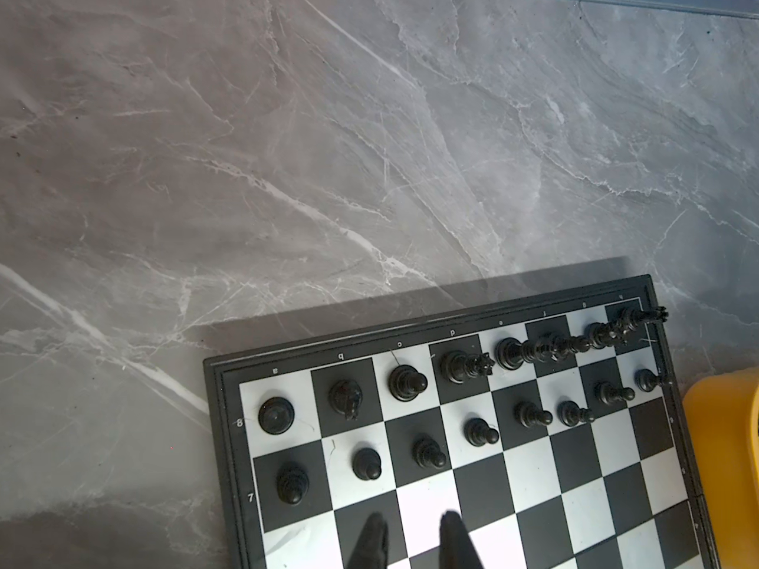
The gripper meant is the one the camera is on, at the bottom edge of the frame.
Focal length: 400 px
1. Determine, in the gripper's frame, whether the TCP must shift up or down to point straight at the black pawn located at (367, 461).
down
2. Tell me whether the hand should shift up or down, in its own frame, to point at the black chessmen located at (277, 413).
down
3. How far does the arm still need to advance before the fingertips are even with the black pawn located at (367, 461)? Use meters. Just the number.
0.093
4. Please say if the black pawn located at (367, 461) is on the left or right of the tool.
left
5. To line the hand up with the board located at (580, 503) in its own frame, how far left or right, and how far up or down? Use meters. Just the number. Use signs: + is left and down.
-0.112, 0.137
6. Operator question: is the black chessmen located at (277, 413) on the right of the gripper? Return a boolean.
false
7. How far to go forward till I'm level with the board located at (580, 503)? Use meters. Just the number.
0.118
